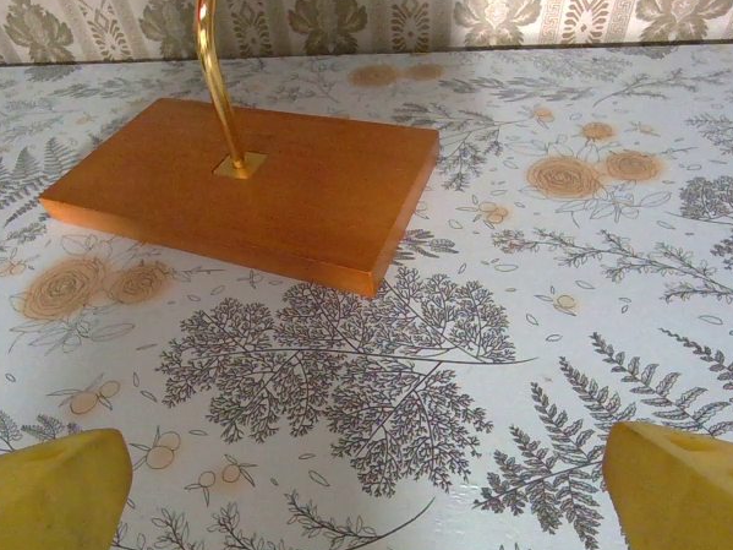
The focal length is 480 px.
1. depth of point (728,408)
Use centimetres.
18 cm.
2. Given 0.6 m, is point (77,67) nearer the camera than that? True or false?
True.
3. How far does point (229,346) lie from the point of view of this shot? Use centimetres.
22 cm.
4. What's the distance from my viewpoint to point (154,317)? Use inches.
9 in.
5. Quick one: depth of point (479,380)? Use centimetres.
20 cm.
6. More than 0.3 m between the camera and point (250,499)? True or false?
False.
